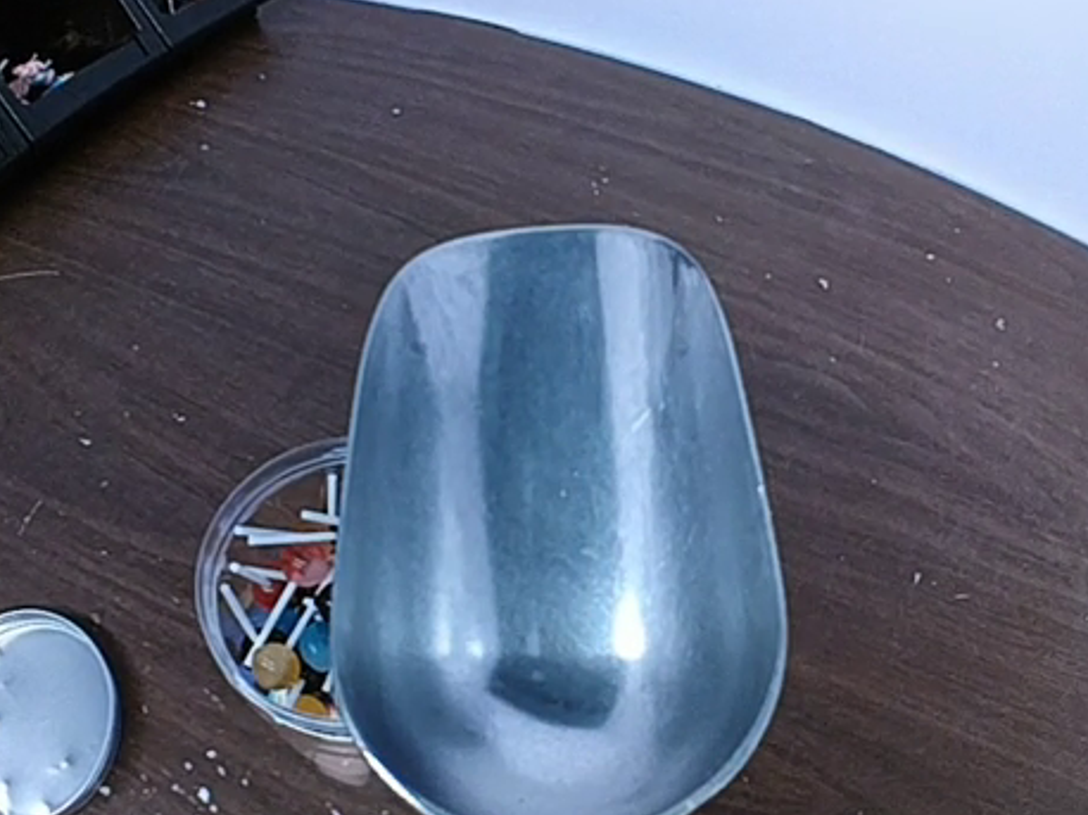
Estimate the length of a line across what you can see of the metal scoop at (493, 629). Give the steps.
Actual span ≈ 5.8 cm
Edge pixels: (333, 629), (785, 629)
Apparent span = 785 − 333 = 452 px
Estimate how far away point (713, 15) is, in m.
0.488
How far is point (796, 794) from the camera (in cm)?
27.0
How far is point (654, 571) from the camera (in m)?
0.119
